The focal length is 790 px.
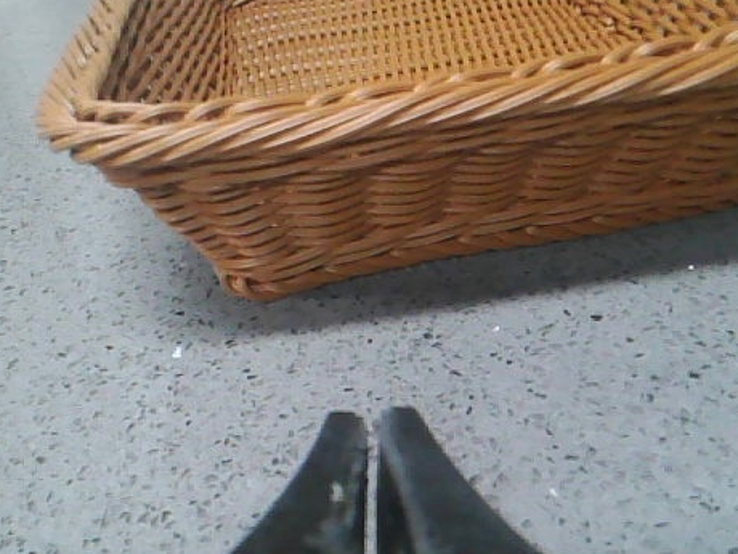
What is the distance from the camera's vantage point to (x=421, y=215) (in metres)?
0.213

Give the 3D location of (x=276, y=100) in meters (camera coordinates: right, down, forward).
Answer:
(-0.021, -0.040, 0.179)

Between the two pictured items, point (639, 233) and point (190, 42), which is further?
point (190, 42)

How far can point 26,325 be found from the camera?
0.765ft

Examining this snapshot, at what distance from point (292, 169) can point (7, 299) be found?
0.116m

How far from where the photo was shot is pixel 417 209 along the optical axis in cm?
21.0

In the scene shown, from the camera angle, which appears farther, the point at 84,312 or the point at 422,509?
the point at 84,312

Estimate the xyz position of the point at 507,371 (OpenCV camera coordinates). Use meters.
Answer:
(0.034, 0.024, 0.197)

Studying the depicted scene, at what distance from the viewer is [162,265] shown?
253 millimetres

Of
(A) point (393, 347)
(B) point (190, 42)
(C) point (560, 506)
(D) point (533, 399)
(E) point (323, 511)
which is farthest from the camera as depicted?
(B) point (190, 42)

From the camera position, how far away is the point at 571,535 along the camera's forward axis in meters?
0.157

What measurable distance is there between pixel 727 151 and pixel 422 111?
0.308ft

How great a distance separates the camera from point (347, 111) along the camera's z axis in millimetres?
175

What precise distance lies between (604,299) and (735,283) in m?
0.035

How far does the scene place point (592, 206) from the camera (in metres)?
0.226

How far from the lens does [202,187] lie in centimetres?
18.6

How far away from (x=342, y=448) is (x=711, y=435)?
110 millimetres

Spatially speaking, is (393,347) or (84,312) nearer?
(393,347)

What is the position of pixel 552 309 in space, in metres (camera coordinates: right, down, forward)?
(0.050, 0.009, 0.214)

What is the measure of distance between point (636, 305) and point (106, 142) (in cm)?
13.9

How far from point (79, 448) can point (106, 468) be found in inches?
0.43

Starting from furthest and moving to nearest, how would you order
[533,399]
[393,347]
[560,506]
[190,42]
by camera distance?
[190,42], [393,347], [533,399], [560,506]

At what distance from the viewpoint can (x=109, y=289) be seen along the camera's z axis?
244 millimetres
